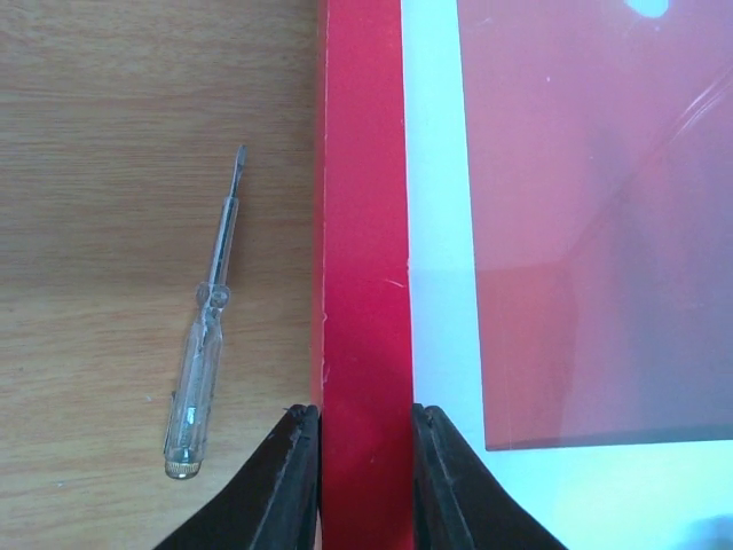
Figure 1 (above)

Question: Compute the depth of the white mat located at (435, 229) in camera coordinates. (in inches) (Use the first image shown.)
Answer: It's 7.7 inches away.

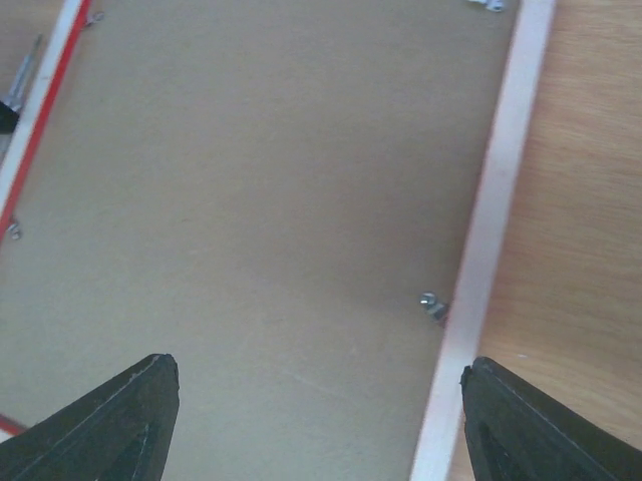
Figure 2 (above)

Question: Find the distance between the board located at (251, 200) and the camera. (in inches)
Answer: Somewhere near 9.2 inches.

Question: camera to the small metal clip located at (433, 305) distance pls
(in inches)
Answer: It's about 7.7 inches away.

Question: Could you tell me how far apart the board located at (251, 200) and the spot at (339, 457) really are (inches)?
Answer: Just about 5.7 inches.

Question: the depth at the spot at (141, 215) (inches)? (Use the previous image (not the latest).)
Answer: Close to 7.0 inches.

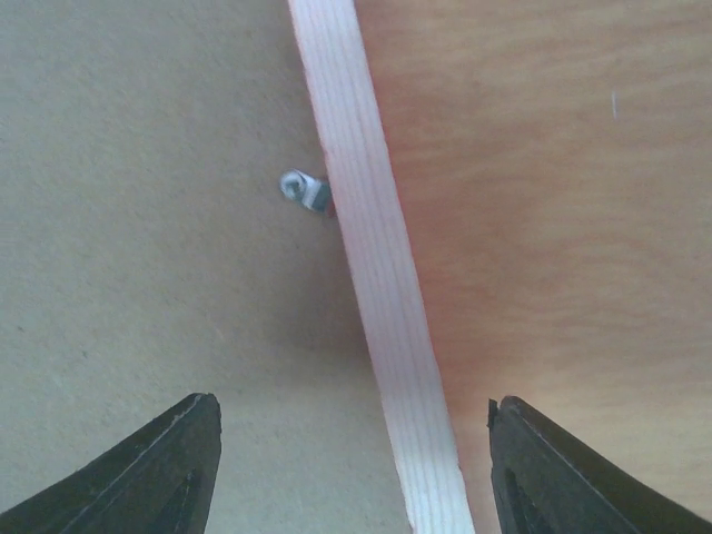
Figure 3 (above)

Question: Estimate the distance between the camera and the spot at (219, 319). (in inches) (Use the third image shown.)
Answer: 5.0 inches from the camera.

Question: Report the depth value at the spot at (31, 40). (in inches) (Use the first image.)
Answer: I'd estimate 6.8 inches.

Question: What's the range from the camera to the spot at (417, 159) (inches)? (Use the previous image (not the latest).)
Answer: Somewhere near 8.3 inches.

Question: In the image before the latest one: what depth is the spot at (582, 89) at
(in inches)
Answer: Its depth is about 7.9 inches.

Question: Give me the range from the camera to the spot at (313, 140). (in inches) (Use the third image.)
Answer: The spot at (313, 140) sits about 4.8 inches away.

